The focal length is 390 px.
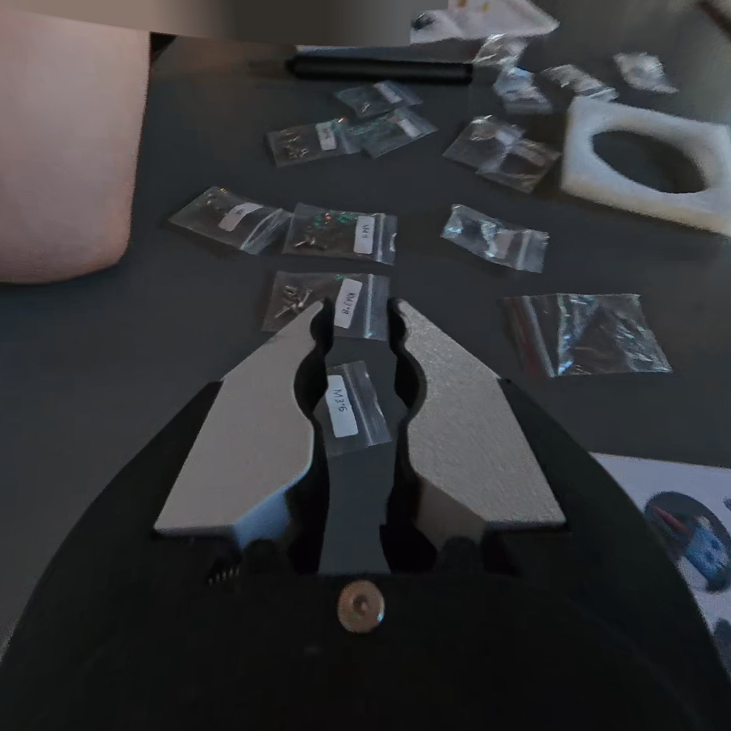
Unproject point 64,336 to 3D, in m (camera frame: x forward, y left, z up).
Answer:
(0.182, 0.141, 0.015)

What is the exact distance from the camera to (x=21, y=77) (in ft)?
0.420

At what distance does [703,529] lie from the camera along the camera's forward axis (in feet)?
0.523

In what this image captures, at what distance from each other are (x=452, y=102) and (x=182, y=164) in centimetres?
22.0

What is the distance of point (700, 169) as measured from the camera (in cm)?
28.0

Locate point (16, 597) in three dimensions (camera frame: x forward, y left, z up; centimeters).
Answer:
(13.5, 11.5, -7.5)

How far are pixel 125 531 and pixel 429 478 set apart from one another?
0.051 metres

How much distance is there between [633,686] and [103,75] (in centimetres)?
22.5

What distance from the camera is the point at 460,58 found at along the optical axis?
13.64 inches

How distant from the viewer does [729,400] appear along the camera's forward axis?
0.189 meters

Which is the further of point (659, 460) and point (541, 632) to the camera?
point (659, 460)

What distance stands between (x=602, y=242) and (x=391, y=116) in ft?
0.598

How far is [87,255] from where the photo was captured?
0.597 feet

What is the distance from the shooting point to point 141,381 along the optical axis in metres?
0.174

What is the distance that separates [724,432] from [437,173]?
0.216m

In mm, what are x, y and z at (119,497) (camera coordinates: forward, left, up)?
(70, 43, -23)

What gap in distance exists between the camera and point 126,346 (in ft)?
0.597

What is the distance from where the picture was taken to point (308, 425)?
83 mm

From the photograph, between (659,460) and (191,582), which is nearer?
(191,582)
